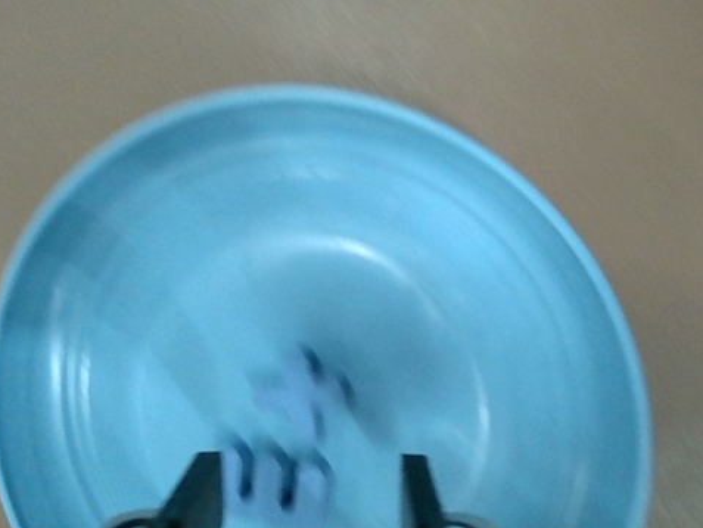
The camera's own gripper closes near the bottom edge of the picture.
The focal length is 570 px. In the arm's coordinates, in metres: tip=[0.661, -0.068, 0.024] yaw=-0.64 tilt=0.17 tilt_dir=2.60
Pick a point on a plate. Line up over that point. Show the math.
Plate: at (518, 267)
Going straight down, the gripper lands at: (324, 473)
Gap right in the image ≈ 0.058 m
Gap up in the image ≈ 0.067 m
Image right, in the arm's axes = (cos(yaw), sin(yaw)) = (cos(-0.64), sin(-0.64)) = (0.802, -0.597)
Image up, in the arm's axes = (-sin(yaw), cos(yaw)) = (0.597, 0.802)
Move = gap right · image right + gap up · image up = 0.058 · (0.802, -0.597) + 0.067 · (0.597, 0.802) = (0.087, 0.019) m
New position = tip + move = (0.661, -0.068) + (0.087, 0.019) = (0.748, -0.049) m
Distance to move = √(0.087² + 0.019²) = 0.089 m
Lined up before the move (within 0.02 m)? 0.089 ≥ 0.02, so no
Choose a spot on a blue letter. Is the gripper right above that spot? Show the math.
Blue letter: at (304, 412)
Going straight down, the gripper lands at: (324, 473)
Gap right in the image ≈ -0.006 m
Gap up in the image ≈ 0.020 m
Image right, in the arm's axes = (cos(yaw), sin(yaw)) = (cos(-0.64), sin(-0.64)) = (0.802, -0.597)
Image up, in the arm's axes = (-sin(yaw), cos(yaw)) = (0.597, 0.802)
Move = gap right · image right + gap up · image up = -0.006 · (0.802, -0.597) + 0.020 · (0.597, 0.802) = (0.007, 0.020) m
New position = tip + move = (0.661, -0.068) + (0.007, 0.020) = (0.668, -0.048) m
Distance to move = √(0.007² + 0.020²) = 0.021 m
Lined up (within 0.02 m)? 0.021 ≥ 0.02, so no
